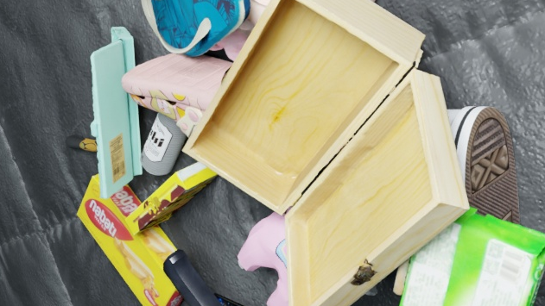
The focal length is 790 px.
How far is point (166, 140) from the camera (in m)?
0.951
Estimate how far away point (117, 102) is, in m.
0.955
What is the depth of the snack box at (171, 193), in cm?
98.3
